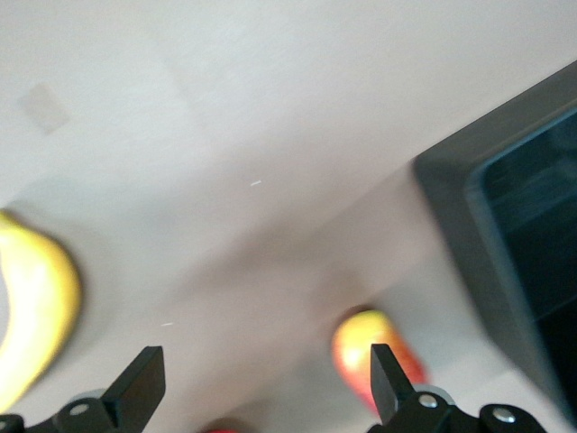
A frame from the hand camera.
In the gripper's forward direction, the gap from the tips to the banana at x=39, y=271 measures 88 millimeters.
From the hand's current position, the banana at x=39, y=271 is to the left.
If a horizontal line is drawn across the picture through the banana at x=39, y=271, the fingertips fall below it.
